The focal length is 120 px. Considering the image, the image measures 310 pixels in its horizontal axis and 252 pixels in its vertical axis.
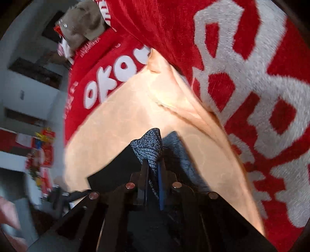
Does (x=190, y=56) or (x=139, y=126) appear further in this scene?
(x=139, y=126)

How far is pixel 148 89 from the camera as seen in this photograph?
24.7cm

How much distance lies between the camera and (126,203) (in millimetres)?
68

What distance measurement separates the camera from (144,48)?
304mm

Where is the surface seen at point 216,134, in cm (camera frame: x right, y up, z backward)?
(9.8, -0.1, -16.0)

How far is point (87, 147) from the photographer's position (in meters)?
0.28

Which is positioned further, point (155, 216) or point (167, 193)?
point (155, 216)

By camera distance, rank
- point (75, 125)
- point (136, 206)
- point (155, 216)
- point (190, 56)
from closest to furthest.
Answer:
point (136, 206), point (190, 56), point (155, 216), point (75, 125)

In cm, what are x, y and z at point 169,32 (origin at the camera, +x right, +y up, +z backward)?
(2.2, 12.2, -10.6)

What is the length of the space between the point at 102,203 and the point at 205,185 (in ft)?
0.49

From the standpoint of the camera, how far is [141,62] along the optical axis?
29.0cm

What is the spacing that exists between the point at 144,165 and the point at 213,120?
122mm

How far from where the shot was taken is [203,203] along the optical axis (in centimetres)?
6.3

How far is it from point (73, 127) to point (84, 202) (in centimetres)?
35.7

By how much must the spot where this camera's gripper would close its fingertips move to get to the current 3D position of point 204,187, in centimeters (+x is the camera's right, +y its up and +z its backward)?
(7.9, -4.4, -2.4)

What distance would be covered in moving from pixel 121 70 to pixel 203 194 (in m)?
0.36

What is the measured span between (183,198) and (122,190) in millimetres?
42

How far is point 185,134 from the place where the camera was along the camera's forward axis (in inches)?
7.53

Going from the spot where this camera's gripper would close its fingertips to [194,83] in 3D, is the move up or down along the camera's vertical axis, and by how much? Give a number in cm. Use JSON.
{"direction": "up", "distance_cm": 9.4}

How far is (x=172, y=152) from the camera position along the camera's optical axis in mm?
178

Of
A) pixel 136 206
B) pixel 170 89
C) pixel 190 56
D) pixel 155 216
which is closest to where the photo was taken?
pixel 136 206

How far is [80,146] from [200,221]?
1.093 ft

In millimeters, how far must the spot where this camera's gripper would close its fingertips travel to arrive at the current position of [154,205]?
74

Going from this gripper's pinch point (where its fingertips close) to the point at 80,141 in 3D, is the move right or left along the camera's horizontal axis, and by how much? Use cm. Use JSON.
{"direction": "left", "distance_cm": 20.2}

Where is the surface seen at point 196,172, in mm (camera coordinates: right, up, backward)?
(67, -57, -162)

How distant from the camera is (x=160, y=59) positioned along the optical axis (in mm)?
228

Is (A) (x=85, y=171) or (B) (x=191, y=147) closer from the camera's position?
(B) (x=191, y=147)
